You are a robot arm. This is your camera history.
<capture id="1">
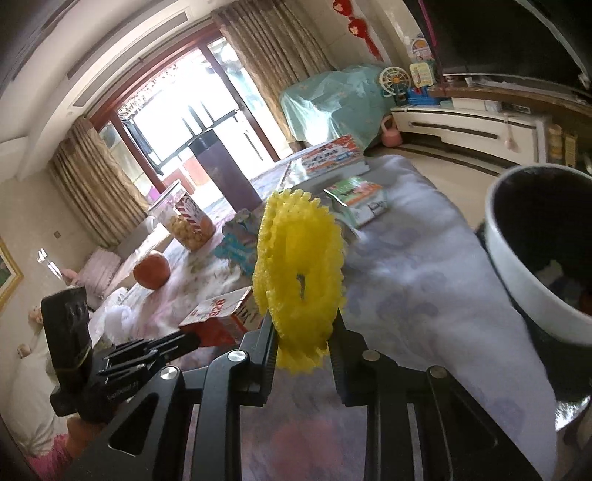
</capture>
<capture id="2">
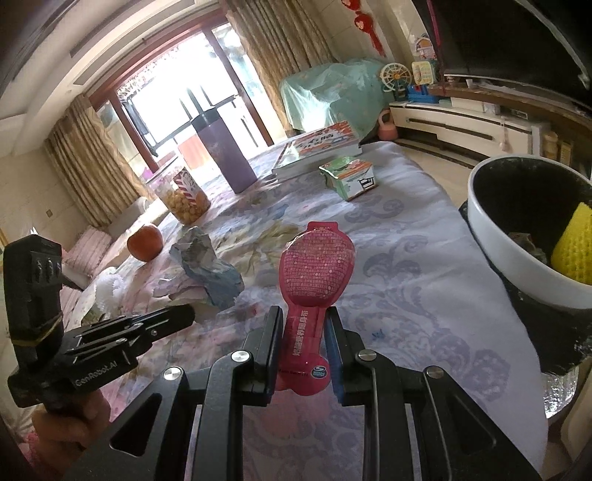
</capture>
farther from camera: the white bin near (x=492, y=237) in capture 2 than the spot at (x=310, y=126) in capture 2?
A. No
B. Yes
A
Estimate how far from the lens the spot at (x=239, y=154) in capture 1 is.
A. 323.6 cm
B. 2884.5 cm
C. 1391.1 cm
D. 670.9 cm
A
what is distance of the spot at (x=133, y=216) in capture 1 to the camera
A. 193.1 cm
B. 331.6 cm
A
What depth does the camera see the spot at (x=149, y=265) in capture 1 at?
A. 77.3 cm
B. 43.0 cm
B
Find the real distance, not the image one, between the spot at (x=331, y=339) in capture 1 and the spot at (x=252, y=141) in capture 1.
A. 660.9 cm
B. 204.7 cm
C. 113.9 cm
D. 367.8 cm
D
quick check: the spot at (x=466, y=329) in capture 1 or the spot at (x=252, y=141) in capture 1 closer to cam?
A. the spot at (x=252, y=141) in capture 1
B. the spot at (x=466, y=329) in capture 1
B
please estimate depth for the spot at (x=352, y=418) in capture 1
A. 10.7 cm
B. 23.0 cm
A
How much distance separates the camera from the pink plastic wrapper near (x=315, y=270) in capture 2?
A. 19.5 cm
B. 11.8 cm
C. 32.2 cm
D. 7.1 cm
B
